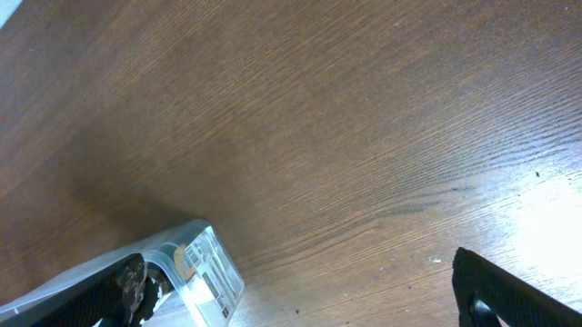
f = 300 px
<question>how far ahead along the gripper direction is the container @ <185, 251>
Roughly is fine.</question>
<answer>about 0.16m</answer>
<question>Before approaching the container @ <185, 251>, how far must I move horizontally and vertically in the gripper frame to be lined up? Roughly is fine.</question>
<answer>0.11m to the left and 0.14m down</answer>
